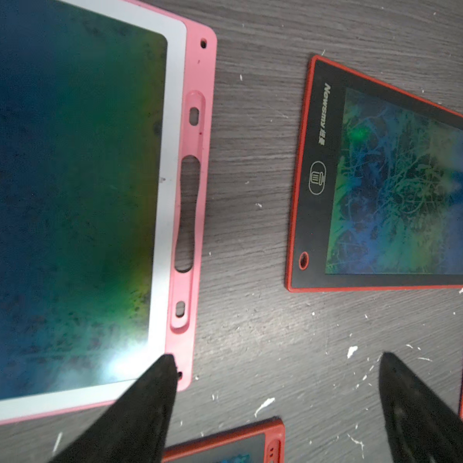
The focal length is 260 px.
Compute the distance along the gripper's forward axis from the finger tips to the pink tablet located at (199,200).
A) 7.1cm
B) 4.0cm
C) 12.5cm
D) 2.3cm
A
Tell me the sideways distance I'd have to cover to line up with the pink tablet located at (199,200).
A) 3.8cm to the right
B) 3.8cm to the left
B
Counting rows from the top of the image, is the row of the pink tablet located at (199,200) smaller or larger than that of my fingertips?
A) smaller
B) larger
A
